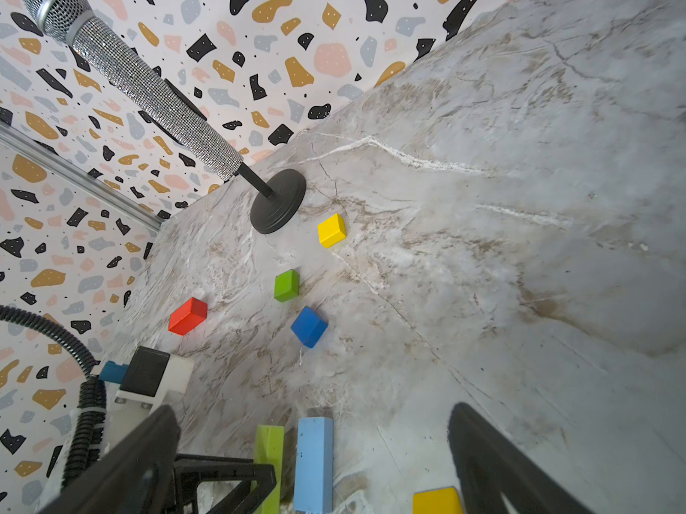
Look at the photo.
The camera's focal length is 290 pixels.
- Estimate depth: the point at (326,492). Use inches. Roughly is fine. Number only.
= 9
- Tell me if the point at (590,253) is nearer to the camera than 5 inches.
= no
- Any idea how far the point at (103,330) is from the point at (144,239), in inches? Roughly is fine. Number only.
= 10
